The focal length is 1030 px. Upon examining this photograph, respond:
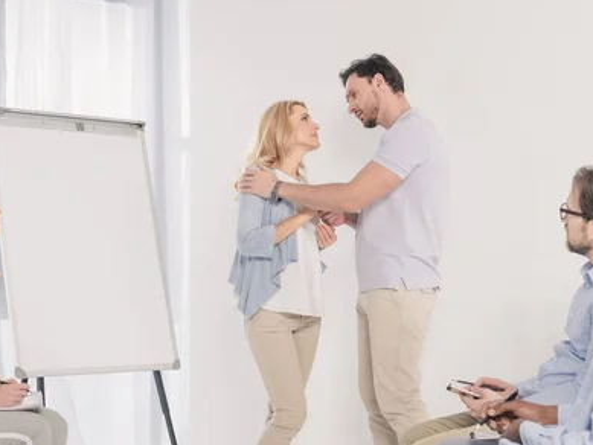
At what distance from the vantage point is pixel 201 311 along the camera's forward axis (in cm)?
475

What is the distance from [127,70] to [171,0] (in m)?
0.42

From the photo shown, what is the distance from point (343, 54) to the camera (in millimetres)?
4342

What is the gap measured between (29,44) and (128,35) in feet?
1.75

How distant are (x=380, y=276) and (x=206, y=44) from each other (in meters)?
1.79

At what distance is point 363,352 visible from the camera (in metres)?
3.65

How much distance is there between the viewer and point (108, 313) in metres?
3.46

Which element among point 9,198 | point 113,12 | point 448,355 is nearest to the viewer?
point 9,198

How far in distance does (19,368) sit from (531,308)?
6.08ft

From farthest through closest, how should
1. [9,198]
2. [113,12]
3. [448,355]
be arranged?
[113,12] → [448,355] → [9,198]

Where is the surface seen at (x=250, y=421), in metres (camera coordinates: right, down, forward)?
(-0.20, 0.89, 4.59)

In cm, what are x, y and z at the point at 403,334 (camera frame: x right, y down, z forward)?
(36, 38, 347)

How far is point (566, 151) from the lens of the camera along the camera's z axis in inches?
149

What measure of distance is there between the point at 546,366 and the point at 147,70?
2.69 meters

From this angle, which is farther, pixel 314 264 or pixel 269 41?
pixel 269 41

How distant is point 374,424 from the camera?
3682 mm

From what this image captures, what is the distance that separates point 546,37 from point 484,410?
1.80 metres

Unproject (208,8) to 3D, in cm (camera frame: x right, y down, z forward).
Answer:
(-41, -100, 480)

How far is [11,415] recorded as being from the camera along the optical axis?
2928 mm

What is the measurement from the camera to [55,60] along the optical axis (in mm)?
4546

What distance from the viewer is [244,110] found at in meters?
4.64

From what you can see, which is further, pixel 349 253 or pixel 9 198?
pixel 349 253

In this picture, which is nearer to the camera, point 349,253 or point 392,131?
point 392,131
